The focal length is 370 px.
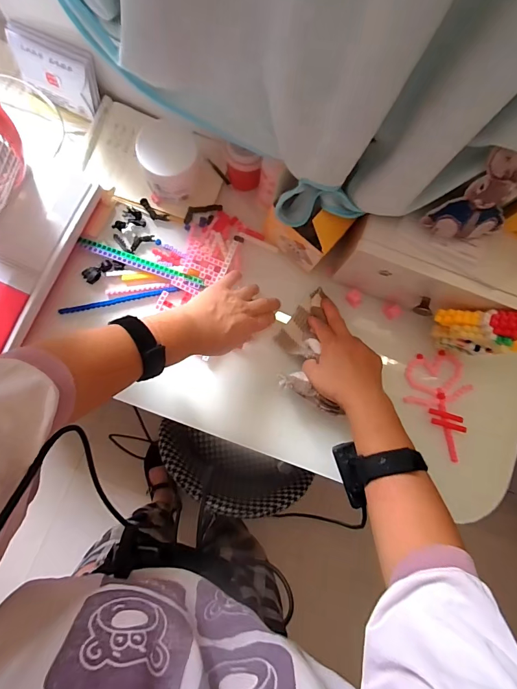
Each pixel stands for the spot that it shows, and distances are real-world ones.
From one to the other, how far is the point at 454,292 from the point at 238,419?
1.092 ft

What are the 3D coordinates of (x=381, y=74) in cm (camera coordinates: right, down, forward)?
(9.4, -20.6, 27.8)

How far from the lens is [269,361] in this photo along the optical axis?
20.29 inches

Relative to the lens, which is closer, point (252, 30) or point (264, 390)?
point (252, 30)

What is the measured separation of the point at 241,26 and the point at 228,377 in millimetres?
373

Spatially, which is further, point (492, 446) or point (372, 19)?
point (492, 446)

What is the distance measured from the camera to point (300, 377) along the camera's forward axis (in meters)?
0.482

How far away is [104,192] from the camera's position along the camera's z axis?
0.509 metres

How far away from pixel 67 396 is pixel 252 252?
33.8 centimetres

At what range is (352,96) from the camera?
0.993 ft

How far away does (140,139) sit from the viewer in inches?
18.08

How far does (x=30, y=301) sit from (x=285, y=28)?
1.314 feet

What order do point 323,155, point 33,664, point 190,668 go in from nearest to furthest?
point 33,664 < point 190,668 < point 323,155

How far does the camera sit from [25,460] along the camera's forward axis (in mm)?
249

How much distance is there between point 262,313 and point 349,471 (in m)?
0.216

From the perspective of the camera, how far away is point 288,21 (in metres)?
0.284

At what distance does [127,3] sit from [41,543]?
1281 millimetres

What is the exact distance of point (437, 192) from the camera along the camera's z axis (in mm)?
379

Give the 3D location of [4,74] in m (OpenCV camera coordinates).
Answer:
(-0.361, -0.383, 0.519)

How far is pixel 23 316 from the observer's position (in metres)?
0.455

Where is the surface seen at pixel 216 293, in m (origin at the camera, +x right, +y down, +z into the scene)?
(-0.050, -0.061, 0.435)

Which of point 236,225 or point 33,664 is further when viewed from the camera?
point 236,225

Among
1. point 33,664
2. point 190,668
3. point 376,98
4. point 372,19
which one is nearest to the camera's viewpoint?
point 33,664
